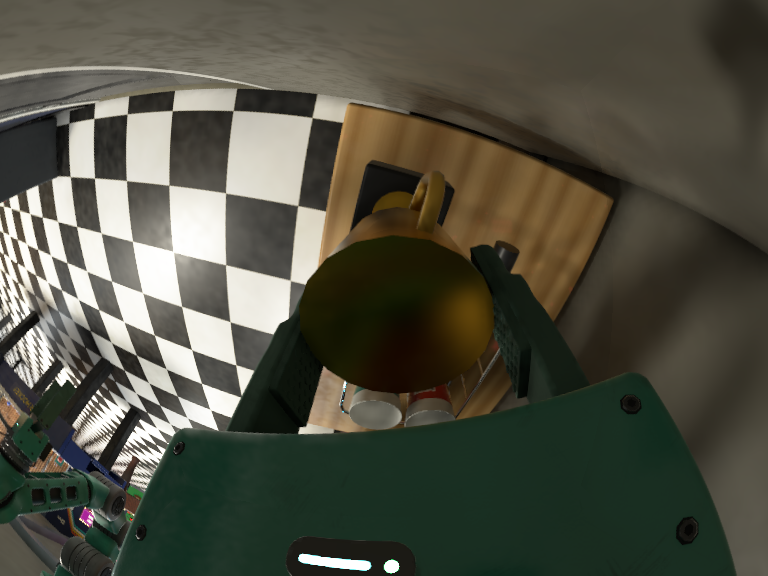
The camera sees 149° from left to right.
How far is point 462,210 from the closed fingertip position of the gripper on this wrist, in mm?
268

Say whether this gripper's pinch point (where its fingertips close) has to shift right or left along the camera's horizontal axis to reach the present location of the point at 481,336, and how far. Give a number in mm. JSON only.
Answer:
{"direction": "right", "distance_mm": 28}

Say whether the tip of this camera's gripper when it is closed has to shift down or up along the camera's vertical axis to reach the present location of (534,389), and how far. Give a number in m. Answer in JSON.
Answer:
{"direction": "down", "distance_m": 0.033}

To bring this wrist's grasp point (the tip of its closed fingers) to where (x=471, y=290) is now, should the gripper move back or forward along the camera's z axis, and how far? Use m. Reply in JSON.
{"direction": "back", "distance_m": 0.053}

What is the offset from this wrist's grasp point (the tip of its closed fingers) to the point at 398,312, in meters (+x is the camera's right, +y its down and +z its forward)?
(-0.003, 0.014, -0.047)

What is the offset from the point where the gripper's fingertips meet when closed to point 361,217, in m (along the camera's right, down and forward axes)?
(-0.026, -0.049, 0.075)

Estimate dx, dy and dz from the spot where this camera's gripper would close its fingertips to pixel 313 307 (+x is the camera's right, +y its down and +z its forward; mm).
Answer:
(-33, 12, -46)

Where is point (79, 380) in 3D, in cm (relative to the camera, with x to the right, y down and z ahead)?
(-312.9, 95.1, 170.0)

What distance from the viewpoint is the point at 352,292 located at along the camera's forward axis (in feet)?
0.31

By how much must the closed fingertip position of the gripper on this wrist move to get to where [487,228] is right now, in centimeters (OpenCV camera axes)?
(13.7, -7.8, 23.9)

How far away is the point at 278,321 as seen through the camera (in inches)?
41.20

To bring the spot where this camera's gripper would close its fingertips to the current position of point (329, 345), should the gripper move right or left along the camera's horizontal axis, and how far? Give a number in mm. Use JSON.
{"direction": "left", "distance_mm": 29}

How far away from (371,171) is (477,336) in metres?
0.15

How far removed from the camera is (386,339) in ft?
0.34

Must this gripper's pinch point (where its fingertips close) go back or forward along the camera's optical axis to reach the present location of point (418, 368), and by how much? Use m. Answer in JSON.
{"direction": "back", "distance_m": 0.034}

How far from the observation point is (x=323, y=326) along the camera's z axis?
104mm

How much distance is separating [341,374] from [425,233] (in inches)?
2.61

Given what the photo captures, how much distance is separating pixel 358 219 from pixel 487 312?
0.15m

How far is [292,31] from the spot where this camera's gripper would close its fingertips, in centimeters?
19.8

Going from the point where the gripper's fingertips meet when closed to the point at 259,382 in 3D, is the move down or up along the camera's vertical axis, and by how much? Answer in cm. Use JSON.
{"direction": "down", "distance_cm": 3.6}
